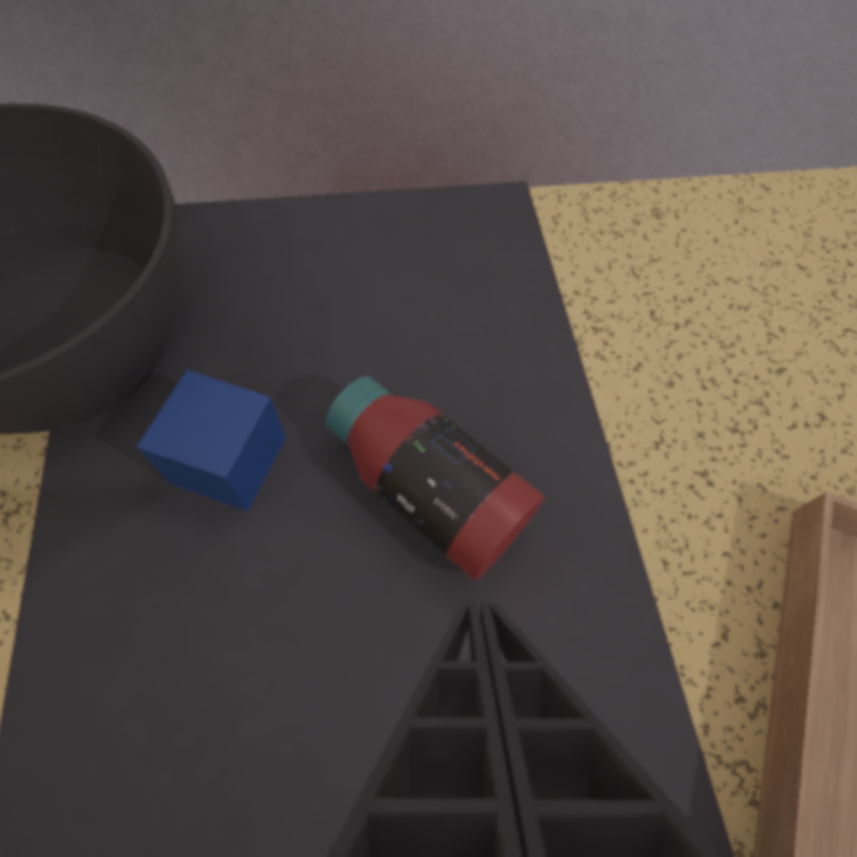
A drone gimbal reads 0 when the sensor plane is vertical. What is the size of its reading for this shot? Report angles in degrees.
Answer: 62 deg
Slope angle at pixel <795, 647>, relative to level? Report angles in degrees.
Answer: 90 deg
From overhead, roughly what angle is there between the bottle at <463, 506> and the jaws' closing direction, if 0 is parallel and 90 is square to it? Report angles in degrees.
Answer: 42 deg
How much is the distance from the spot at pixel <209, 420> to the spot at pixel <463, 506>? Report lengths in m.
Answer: 0.110 meters
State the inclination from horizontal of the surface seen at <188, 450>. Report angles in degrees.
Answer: 0 deg
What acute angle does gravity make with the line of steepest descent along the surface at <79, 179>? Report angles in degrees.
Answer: 18 deg
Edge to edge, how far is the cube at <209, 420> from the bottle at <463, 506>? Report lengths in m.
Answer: 0.022 meters
